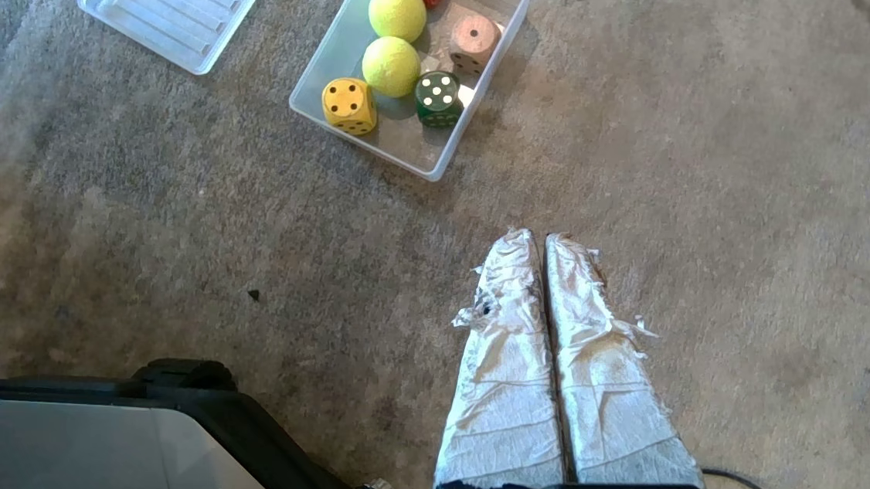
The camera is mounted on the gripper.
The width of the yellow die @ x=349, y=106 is 5.7 centimetres.
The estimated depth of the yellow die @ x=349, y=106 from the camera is 55.6 centimetres.
